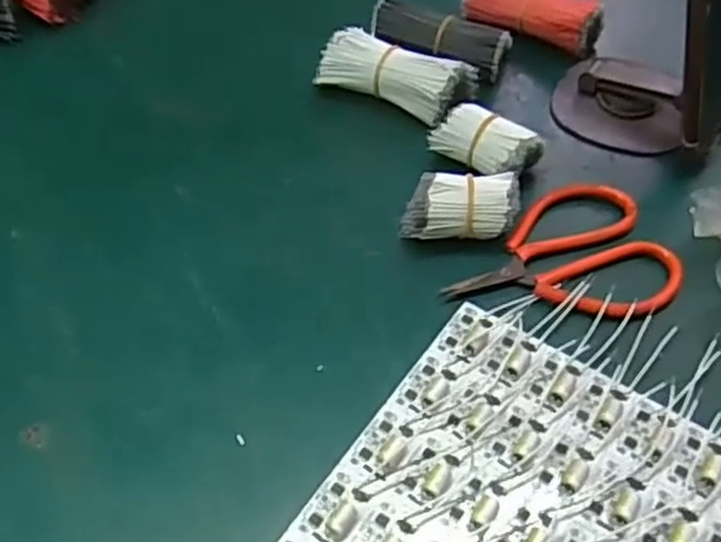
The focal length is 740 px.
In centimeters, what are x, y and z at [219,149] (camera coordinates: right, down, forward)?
(-8.4, -7.3, 43.8)

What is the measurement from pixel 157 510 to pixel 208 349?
78 millimetres

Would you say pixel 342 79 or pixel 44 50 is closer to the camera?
pixel 342 79

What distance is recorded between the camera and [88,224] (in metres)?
0.402

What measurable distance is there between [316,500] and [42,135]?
292 mm

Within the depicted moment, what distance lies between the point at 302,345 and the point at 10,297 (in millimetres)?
151

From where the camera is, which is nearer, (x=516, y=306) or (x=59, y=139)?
(x=516, y=306)

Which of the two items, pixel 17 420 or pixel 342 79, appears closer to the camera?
pixel 17 420

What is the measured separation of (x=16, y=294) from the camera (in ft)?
1.220

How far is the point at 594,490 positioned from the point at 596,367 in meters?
0.058

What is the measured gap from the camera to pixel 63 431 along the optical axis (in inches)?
12.81

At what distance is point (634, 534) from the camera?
29.0 cm

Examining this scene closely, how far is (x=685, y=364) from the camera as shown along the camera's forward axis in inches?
13.07

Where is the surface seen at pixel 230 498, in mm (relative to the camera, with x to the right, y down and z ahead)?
(-54, 94, 304)

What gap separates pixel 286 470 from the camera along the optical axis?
0.311 meters

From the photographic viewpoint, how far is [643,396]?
328 millimetres

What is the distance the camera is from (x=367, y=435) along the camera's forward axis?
1.049 ft

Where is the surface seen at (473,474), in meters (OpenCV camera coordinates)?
(0.047, 0.085, 0.307)

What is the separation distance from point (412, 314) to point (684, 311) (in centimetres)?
12.9

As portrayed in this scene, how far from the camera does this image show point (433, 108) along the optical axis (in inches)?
16.67

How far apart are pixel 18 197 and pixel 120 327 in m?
0.117

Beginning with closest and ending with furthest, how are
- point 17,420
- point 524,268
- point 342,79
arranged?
point 17,420 → point 524,268 → point 342,79

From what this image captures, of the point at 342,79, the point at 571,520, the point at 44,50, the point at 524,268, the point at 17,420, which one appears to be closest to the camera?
the point at 571,520
